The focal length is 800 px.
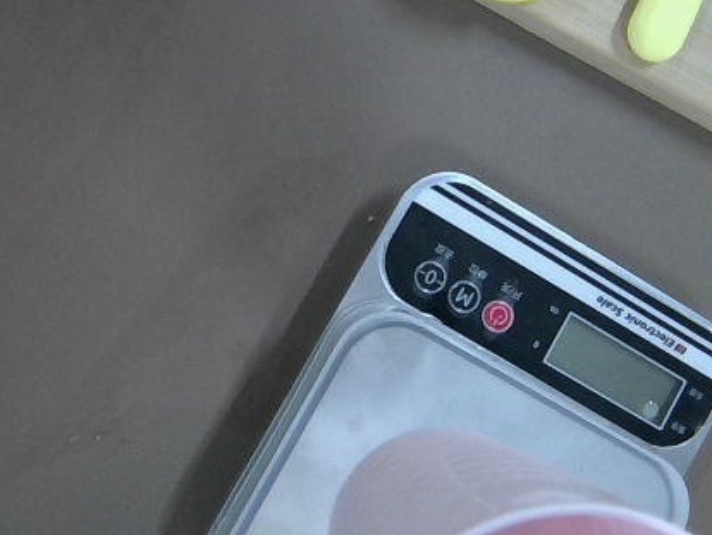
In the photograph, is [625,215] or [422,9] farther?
[625,215]

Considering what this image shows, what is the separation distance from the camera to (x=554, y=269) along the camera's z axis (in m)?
0.300

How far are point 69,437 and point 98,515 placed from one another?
3.1cm

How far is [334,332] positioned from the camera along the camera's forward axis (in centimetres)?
27.9

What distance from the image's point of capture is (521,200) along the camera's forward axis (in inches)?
12.49

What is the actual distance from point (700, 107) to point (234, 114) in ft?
0.588

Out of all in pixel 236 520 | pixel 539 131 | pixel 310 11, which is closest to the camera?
pixel 236 520

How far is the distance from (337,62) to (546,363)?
0.135 metres

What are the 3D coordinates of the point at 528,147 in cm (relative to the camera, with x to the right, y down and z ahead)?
(6.7, -4.7, 31.6)

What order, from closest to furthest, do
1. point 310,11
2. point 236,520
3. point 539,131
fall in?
point 236,520
point 310,11
point 539,131

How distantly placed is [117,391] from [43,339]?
0.108 ft

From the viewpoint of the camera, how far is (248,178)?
29.5cm

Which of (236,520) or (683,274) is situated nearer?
(236,520)

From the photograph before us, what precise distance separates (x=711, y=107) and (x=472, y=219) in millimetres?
108

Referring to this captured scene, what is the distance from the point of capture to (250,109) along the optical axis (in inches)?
11.51

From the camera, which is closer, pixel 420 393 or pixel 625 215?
pixel 420 393

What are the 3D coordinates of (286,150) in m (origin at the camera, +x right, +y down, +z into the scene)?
(-0.026, -0.044, 0.297)

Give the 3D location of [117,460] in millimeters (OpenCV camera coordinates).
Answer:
(-88, 71, 294)

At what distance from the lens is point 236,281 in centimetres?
29.7

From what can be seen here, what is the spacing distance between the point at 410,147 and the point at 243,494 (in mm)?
140

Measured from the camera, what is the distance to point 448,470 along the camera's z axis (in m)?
0.221

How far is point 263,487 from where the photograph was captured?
0.268m

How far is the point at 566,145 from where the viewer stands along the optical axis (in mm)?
319
